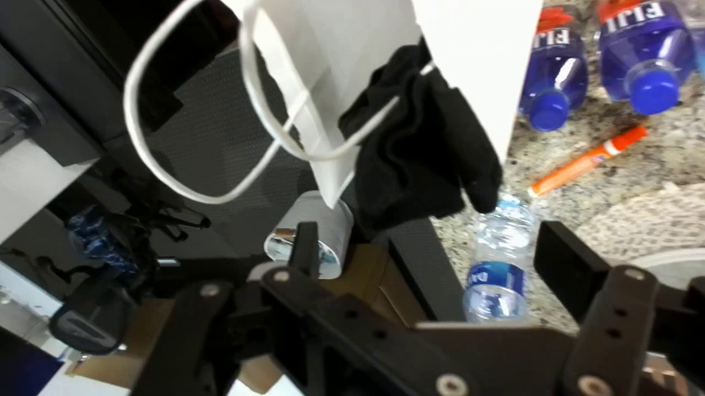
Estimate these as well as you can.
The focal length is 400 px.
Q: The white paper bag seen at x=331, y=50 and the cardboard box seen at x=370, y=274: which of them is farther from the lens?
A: The cardboard box
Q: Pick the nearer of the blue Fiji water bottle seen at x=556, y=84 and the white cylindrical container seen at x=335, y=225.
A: The blue Fiji water bottle
